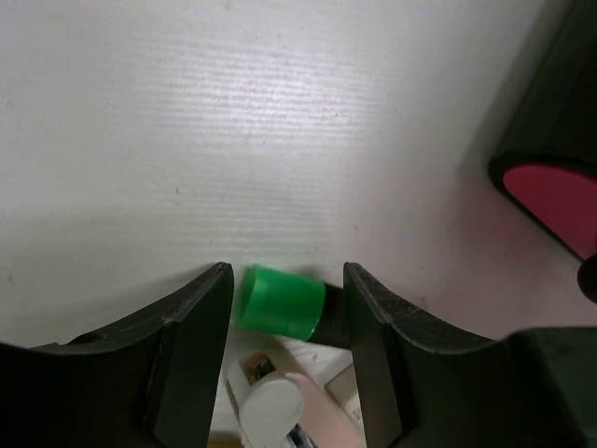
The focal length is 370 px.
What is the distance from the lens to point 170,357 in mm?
80

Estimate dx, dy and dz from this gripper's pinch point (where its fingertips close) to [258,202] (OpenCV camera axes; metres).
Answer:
(-0.012, -0.028, 0.005)

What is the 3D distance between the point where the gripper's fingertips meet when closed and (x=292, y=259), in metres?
0.014

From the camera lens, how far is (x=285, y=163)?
0.157 m

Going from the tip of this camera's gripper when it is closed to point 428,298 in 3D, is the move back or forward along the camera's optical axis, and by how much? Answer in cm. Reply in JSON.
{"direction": "forward", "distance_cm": 4.3}

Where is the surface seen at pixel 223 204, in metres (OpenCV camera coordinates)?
(-0.032, -0.010, 0.150)

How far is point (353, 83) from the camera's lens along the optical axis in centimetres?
16.3

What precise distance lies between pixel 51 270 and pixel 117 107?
0.064 metres

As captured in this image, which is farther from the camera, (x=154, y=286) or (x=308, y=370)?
(x=308, y=370)

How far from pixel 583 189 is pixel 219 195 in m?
0.152

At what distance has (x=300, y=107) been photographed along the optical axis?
0.513ft

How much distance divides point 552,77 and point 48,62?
211 mm

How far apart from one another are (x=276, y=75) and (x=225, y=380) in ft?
0.435

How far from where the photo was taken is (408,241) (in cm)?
18.3

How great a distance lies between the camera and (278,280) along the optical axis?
0.146 m

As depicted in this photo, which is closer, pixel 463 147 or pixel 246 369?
pixel 246 369

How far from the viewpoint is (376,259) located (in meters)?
0.178

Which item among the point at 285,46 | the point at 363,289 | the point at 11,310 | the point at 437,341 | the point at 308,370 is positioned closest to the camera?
the point at 437,341

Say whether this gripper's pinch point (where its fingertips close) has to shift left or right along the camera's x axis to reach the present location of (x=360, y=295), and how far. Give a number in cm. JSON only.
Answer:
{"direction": "right", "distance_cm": 2.3}

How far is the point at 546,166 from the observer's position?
0.153 meters

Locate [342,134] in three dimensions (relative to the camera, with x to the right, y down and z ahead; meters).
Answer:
(0.019, -0.042, 0.164)

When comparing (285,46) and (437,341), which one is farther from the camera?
(285,46)

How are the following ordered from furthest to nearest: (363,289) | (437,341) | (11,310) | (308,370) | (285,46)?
(308,370), (285,46), (11,310), (363,289), (437,341)

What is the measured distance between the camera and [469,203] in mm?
194

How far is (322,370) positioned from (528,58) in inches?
7.80

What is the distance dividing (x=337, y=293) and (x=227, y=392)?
6.5 cm

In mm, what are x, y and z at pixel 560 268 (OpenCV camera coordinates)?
(163, 25, 227)
